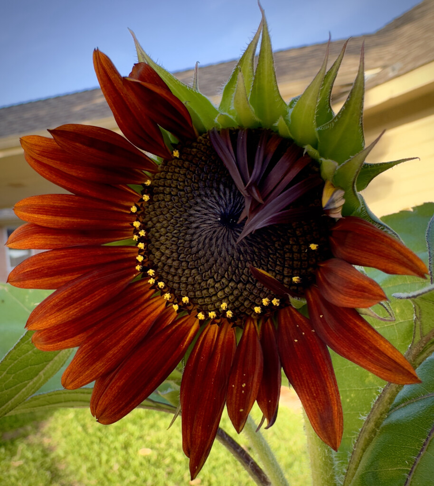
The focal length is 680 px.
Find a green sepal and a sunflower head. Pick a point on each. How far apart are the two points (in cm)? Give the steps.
Green sepal: at (266, 84), depth ≈ 21.1 cm
Sunflower head: at (212, 246), depth ≈ 23.0 cm
Difference in the image plane ≈ 5.3 cm
Depth difference = 23.0 - 21.1 = 1.9 cm
Distance = sqrt(difference in the image plane^2 + depth difference^2) = sqrt(5.3^2 + 1.9^2) = 5.6 cm
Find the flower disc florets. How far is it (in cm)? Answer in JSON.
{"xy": [218, 229], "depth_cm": 22.7}
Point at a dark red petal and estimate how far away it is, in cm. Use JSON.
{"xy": [204, 392], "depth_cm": 21.9}
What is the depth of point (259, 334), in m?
0.23
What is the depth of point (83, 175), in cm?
23.8
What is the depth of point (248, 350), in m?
0.23
